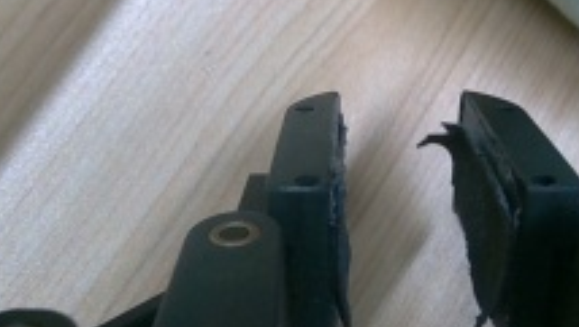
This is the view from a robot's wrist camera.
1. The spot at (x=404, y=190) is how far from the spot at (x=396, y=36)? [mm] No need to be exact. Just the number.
33
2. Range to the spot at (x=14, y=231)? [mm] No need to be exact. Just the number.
115
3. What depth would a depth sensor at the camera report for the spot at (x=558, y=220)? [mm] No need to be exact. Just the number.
73
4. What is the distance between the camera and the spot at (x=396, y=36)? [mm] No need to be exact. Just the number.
124
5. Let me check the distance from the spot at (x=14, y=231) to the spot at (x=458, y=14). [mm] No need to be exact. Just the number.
99
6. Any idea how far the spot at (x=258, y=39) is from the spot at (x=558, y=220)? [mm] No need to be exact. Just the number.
72
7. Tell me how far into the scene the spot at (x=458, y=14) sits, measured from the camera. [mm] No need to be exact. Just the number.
125
